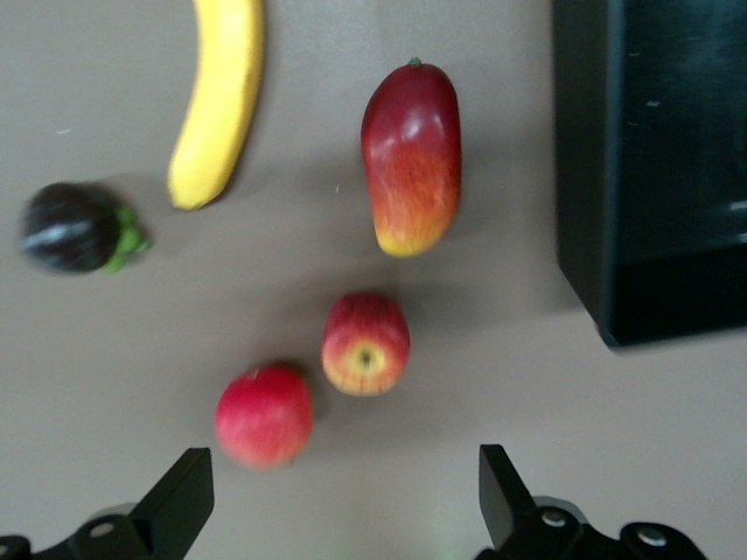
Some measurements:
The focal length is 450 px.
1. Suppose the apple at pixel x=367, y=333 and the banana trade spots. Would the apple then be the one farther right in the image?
no
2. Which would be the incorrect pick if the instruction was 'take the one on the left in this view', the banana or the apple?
the apple
